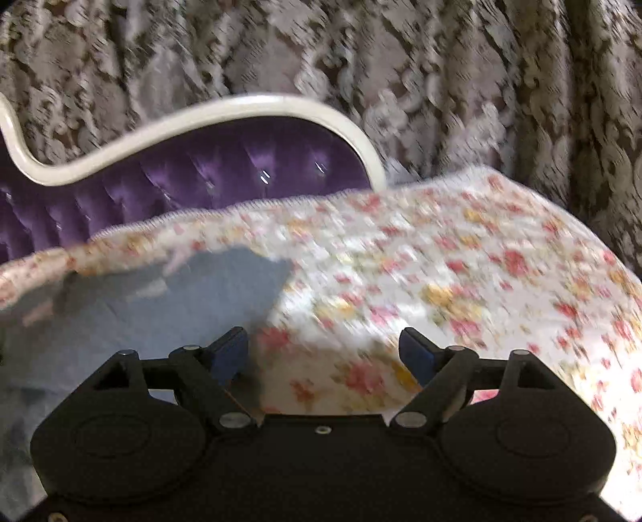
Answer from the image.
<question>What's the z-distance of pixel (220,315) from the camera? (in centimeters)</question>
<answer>22.1</answer>
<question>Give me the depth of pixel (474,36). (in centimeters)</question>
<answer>35.9</answer>
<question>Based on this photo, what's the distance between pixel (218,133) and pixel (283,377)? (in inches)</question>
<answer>16.7</answer>
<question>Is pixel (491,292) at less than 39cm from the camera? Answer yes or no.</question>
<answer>Yes</answer>
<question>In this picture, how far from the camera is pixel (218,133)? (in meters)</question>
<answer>0.446</answer>
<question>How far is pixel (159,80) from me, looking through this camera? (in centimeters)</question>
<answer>39.8</answer>
